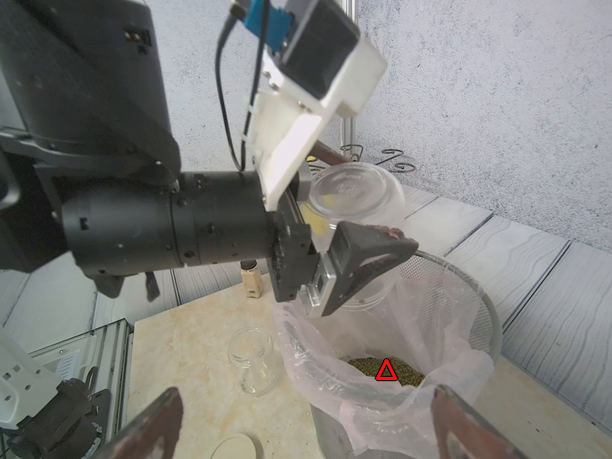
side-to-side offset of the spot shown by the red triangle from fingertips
0.132 m to the right
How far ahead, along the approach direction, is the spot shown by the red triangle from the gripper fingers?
about 0.246 m
